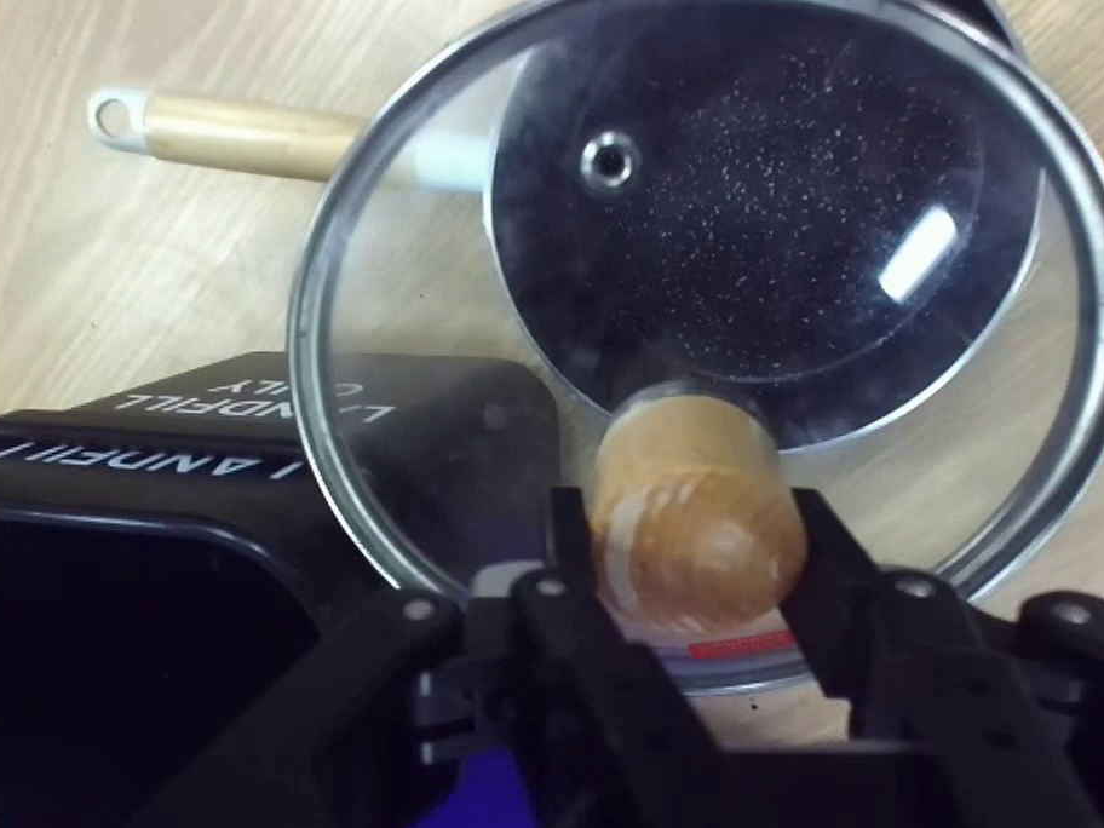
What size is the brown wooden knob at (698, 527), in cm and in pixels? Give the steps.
True size ≈ 4.1 cm
Opposite edges: (684, 395), (709, 632)
Apparent size = √((709 - 684)² + (632 - 395)²) = 238 px
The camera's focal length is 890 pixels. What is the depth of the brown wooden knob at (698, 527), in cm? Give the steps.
Depth = focal length · true size / apparent size = 890 · 4.1 / 238 = 15.3 cm
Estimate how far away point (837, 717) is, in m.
0.40
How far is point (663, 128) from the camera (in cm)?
16.5
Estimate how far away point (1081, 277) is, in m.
0.16
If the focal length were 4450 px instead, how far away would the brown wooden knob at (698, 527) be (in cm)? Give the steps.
Depth = focal length · true size / apparent size = 4450 · 4.1 / 238 = 76.7 cm
